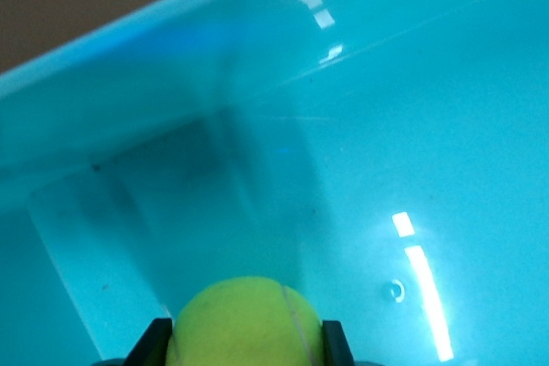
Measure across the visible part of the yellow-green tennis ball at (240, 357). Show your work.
Physical size ≈ 5.5 cm
Opposite edges: (167, 357), (322, 357)
Size in pixels = 322 − 167 = 155 px
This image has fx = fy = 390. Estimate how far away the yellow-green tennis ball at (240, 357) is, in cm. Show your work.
Depth = focal length × physical size / size in pixels = 390 × 5.5 / 155 = 13.8 cm
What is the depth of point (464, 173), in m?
0.175
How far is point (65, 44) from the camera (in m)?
0.170
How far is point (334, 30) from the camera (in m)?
0.137
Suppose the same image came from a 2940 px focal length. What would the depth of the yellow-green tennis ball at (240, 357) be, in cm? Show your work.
Depth = focal length × physical size / size in pixels = 2940 × 5.5 / 155 = 104.3 cm
